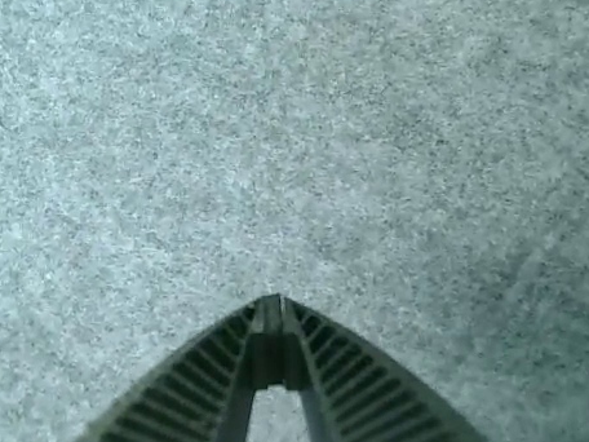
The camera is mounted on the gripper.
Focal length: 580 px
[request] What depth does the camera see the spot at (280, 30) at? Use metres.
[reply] 0.246m.
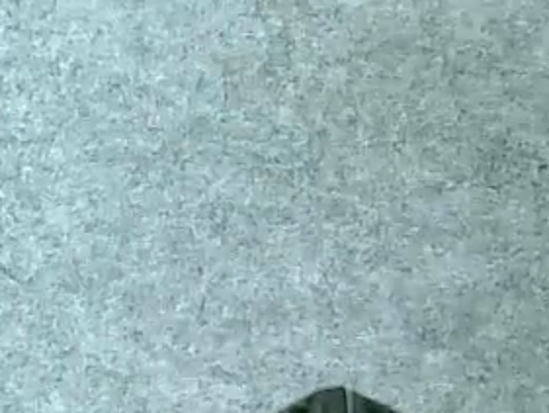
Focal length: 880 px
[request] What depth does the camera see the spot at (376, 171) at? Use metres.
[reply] 0.285m.
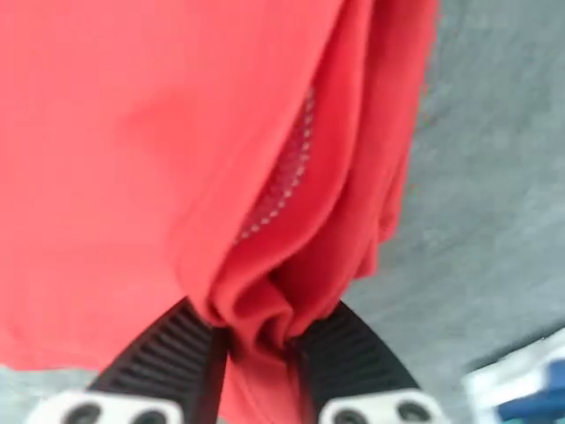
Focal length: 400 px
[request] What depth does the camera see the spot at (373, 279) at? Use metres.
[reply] 0.174m.
